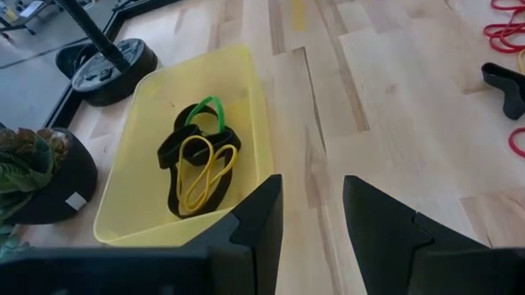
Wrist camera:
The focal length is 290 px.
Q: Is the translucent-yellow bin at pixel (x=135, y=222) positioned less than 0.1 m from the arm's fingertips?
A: no
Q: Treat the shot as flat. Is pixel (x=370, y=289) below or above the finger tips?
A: below
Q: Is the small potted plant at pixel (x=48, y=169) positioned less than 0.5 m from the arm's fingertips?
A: yes
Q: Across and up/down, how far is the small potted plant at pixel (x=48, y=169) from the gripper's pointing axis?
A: 0.225 m left, 0.059 m down
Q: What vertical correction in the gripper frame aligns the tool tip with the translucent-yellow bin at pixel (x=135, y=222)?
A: 0.087 m down
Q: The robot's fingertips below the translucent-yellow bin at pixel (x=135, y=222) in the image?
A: no
